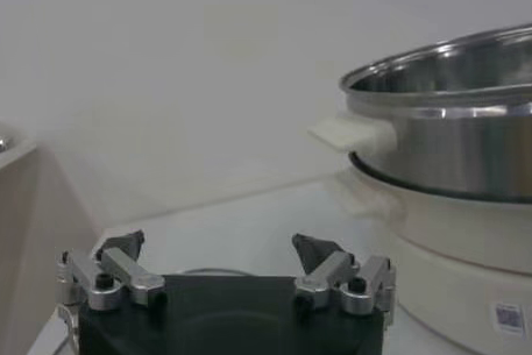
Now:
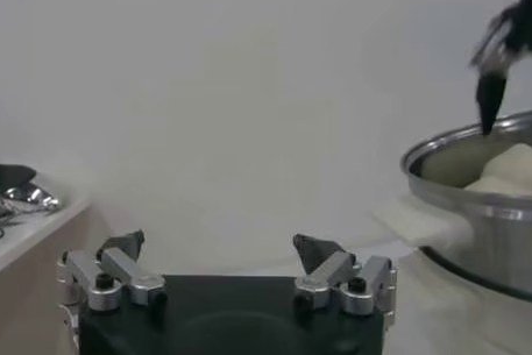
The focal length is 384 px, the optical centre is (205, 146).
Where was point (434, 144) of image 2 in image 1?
[375, 69]
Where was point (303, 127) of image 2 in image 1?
[254, 63]
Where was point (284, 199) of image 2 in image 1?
[236, 136]
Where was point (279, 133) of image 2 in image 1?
[231, 69]
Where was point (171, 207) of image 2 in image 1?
[123, 147]
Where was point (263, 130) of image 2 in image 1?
[215, 67]
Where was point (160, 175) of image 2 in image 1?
[110, 114]
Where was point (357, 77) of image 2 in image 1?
[309, 11]
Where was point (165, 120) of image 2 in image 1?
[114, 56]
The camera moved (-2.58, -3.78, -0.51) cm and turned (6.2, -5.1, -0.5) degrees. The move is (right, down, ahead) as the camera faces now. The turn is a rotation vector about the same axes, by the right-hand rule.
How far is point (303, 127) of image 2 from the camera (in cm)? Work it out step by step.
Match in image 1: (254, 63)
Lens distortion: small
Without the rotation = (254, 63) rotated by (-6.2, 5.1, 0.5) degrees = (289, 105)
Parallax in y = 105 - 127 = -22 px
Pixels from centre = 105 - 146 = -41 px
Depth = (focal length * move down - pixels from centre * move ahead) / parallax = (384 * (-3.78) - (-41) * (-0.51)) / (-22) = (-1451.52 - 20.91) / (-22) = -1472.43 / (-22) = 66.9 cm
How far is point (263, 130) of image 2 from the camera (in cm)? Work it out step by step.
Match in image 1: (215, 67)
Lens distortion: small
Without the rotation = (215, 67) rotated by (-6.2, 5.1, 0.5) degrees = (249, 109)
Parallax in y = 109 - 130 = -21 px
Pixels from centre = 109 - 146 = -37 px
Depth = (focal length * move down - pixels from centre * move ahead) / parallax = (384 * (-3.78) - (-37) * (-0.51)) / (-21) = (-1451.52 - 18.87) / (-21) = -1470.39 / (-21) = 70.0 cm
